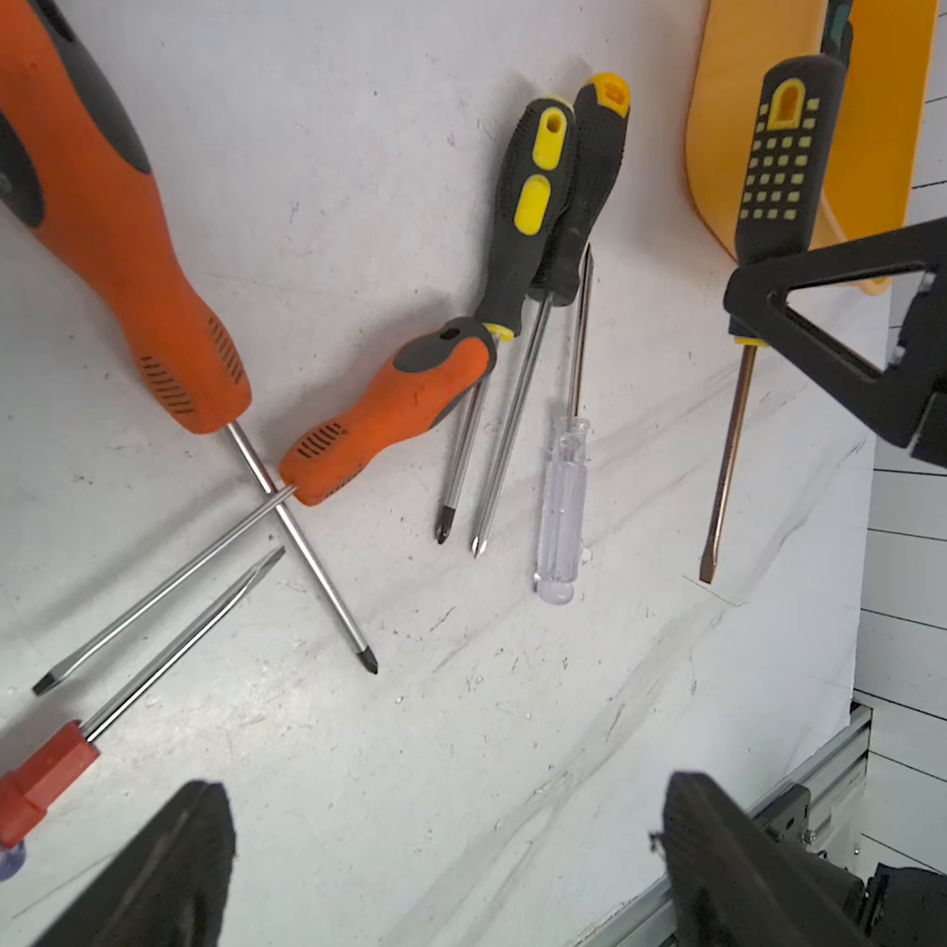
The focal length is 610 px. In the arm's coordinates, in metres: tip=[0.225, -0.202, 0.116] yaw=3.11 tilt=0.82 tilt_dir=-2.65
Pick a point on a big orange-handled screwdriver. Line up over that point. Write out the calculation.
Big orange-handled screwdriver: pixel (39, 118)
Spot straight below the gripper: (197, 636)
Error right in the picture ~ -0.033 m
Error up in the picture ~ 0.106 m
Picture right, in the arm's axes = (cos(yaw), sin(yaw)) = (cos(3.11), sin(3.11)) = (-1.000, 0.032)
Picture up, in the arm's axes = (-sin(yaw), cos(yaw)) = (-0.032, -1.000)
Move = error right * picture right + error up * picture up = -0.033 * (-1.000, 0.032) + 0.106 * (-0.032, -1.000) = (0.030, -0.107) m
Target = tip + move = (0.225, -0.202) + (0.030, -0.107) = (0.255, -0.309) m
Length of the move = sqrt(0.030**2 + (-0.107)**2) = 0.111 m
Lined up before the move (within 0.02 m)? 0.111 >= 0.02, so no
